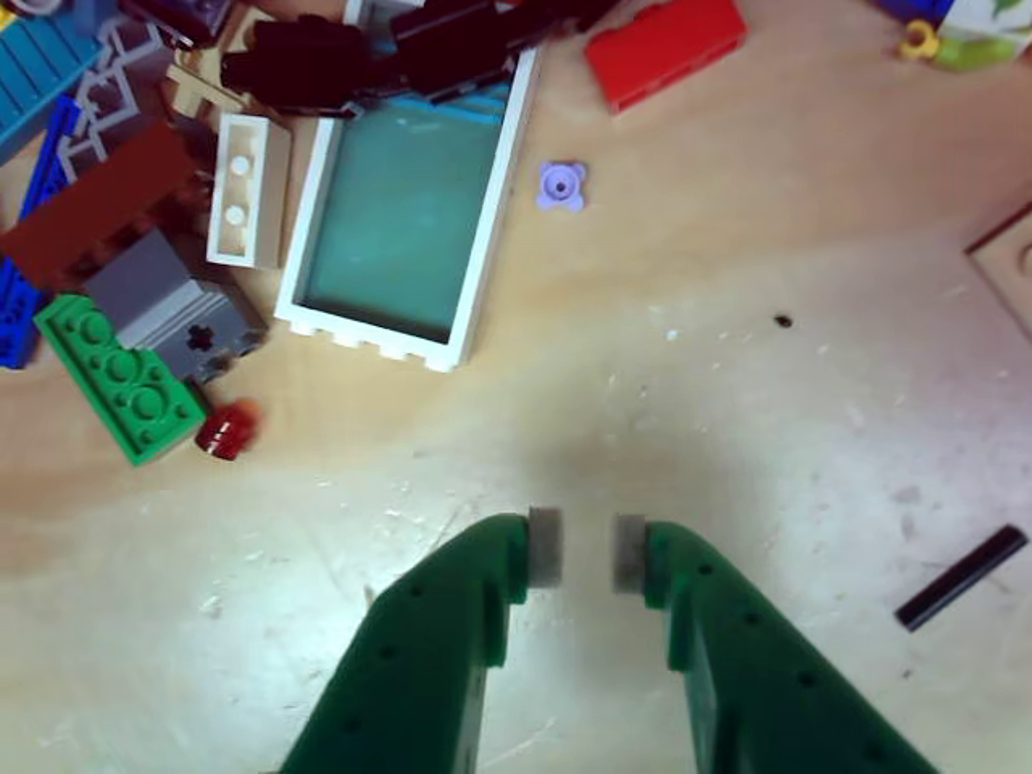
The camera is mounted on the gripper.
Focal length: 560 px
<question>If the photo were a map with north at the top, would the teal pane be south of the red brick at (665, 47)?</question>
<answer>yes</answer>
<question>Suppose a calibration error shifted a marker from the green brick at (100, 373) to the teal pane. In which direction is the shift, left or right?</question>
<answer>right</answer>
